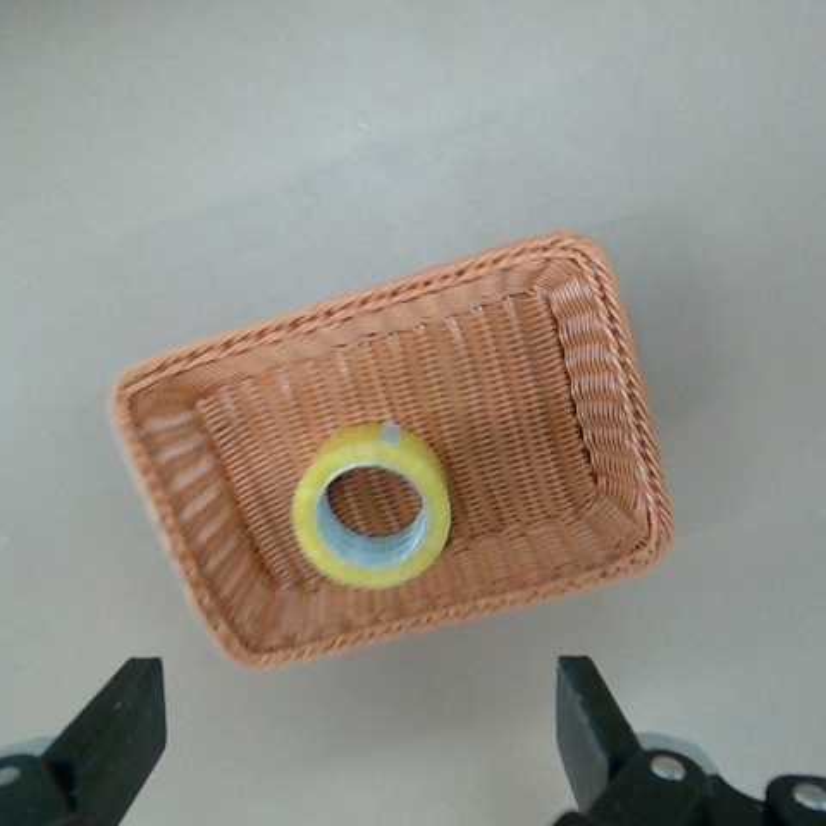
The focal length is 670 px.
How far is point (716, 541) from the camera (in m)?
0.53
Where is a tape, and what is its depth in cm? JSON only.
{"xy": [358, 560], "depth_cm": 49.3}
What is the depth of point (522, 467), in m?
0.52
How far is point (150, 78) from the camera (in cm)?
45.6
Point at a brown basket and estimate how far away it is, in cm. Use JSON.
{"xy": [496, 353], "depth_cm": 49.2}
